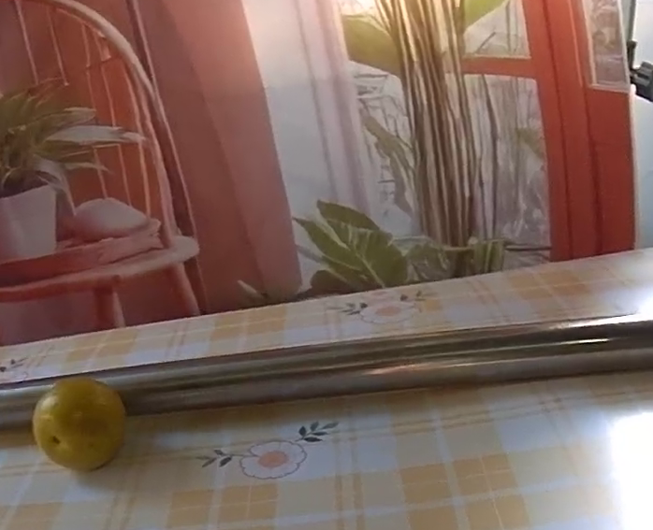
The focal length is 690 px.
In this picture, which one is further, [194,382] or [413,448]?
[194,382]

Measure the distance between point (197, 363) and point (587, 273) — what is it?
0.293m

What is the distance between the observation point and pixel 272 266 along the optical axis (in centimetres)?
79.8

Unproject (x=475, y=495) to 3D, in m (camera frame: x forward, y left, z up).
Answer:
(0.280, -0.066, -0.093)

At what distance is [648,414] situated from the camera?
314 mm

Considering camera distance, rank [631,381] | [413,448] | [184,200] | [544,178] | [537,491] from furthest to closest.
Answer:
1. [184,200]
2. [544,178]
3. [631,381]
4. [413,448]
5. [537,491]

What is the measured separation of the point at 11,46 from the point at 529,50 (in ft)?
1.788

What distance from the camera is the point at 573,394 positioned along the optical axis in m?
0.337

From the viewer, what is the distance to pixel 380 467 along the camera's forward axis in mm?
305

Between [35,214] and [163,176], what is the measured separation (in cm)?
16.4

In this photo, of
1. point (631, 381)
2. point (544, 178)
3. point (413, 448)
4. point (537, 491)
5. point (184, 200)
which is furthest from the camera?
point (184, 200)

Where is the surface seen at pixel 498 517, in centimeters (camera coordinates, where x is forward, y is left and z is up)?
(26.5, -7.3, -9.7)

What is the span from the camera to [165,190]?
767 millimetres

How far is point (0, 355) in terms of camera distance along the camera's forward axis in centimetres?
49.2

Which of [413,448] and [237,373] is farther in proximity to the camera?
[237,373]

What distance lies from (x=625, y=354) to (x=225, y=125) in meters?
0.508

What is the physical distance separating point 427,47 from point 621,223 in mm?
275

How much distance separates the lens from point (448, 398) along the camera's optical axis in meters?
0.351

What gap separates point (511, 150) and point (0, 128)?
55.7 cm

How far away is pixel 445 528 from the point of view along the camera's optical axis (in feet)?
0.864

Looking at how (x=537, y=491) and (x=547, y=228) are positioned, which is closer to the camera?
(x=537, y=491)

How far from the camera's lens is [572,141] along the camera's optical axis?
706mm

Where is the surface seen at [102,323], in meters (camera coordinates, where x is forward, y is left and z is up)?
(0.823, 0.272, -0.069)
